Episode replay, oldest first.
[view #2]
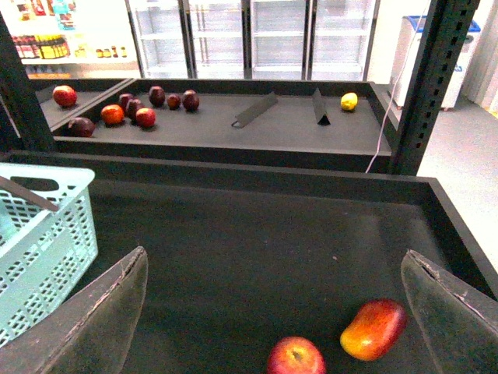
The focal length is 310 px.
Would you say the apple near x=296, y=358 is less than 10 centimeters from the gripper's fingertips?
No
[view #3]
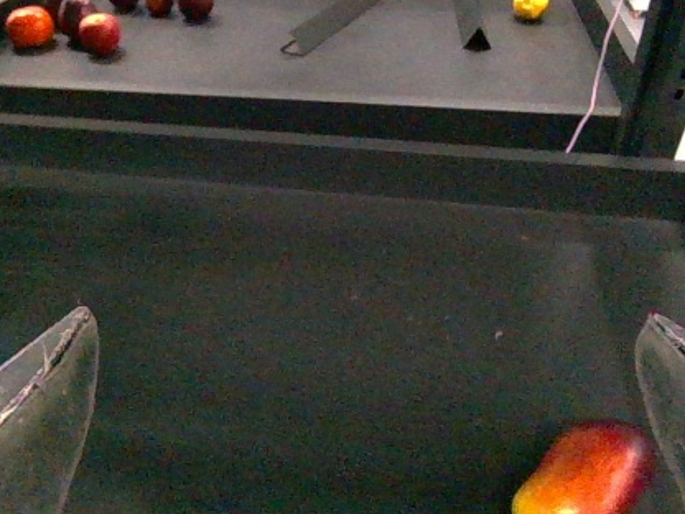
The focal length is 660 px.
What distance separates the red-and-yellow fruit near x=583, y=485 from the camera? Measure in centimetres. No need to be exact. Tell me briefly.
Somewhere near 45 centimeters.
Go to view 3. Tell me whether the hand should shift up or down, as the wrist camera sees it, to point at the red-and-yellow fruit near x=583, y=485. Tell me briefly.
Shift down, then it points at the red-and-yellow fruit near x=583, y=485.
